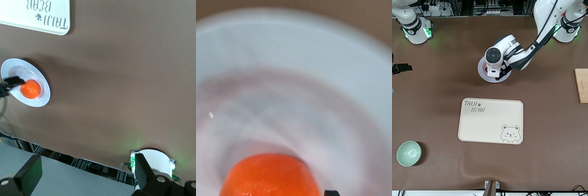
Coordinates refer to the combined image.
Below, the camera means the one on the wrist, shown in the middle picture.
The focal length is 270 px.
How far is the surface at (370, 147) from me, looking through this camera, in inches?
6.9in
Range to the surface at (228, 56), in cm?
16.6cm
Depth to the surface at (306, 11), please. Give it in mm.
155mm
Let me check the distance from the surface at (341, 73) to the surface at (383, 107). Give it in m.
0.031m
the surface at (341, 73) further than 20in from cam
no
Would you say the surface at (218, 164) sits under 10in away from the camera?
yes
